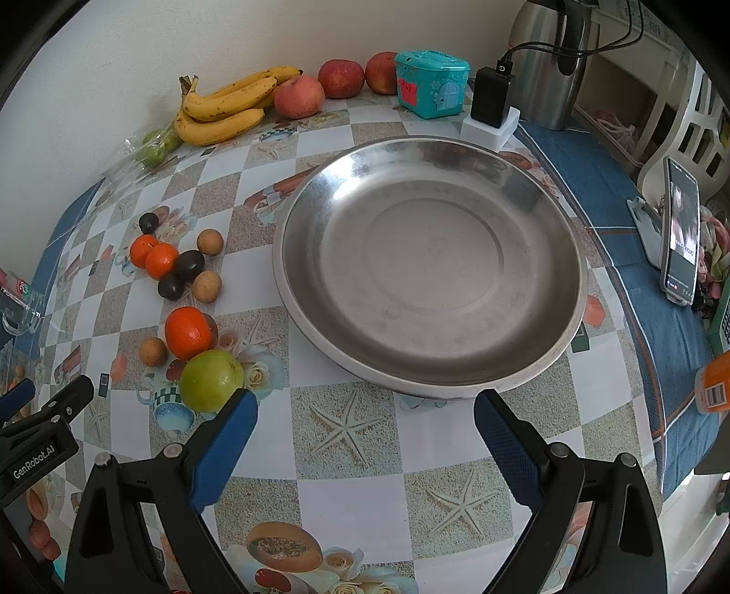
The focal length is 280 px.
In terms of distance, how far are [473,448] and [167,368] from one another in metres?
0.240

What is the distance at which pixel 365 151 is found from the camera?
0.744ft

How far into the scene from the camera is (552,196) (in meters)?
0.187

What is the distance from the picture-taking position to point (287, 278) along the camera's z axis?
175mm

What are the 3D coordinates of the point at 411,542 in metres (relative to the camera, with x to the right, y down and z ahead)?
(0.030, 0.142, 0.130)

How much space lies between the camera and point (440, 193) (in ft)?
0.775

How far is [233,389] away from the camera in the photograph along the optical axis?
0.519 feet

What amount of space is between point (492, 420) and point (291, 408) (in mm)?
127

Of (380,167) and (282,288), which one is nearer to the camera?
(282,288)

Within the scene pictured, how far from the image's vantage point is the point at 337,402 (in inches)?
6.79

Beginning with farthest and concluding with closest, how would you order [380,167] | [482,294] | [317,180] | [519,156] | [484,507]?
[519,156] → [380,167] → [317,180] → [482,294] → [484,507]

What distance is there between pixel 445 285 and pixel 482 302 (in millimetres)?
30

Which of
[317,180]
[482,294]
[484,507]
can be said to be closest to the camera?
[484,507]

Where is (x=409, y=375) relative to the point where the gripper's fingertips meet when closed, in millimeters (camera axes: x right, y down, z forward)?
(24, -3, 21)

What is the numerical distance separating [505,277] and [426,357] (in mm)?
92

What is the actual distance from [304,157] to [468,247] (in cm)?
20.6

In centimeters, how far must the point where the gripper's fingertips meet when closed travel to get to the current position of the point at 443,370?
6.0

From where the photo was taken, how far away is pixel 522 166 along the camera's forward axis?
252 millimetres

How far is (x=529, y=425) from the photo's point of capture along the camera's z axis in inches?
3.03

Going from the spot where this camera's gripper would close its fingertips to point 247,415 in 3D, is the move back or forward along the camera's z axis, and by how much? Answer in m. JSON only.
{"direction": "back", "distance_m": 0.030}

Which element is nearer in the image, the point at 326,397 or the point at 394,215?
the point at 326,397

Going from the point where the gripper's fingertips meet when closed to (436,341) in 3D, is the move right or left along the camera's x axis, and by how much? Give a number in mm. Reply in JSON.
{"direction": "right", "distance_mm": 48}

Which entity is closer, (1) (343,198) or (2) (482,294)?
(2) (482,294)

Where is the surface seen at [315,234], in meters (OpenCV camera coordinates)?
(-0.039, -0.064, 0.216)

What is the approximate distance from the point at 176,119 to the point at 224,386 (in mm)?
456

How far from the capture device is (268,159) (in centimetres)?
28.2

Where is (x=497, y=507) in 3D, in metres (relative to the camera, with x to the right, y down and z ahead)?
(0.085, 0.124, 0.133)
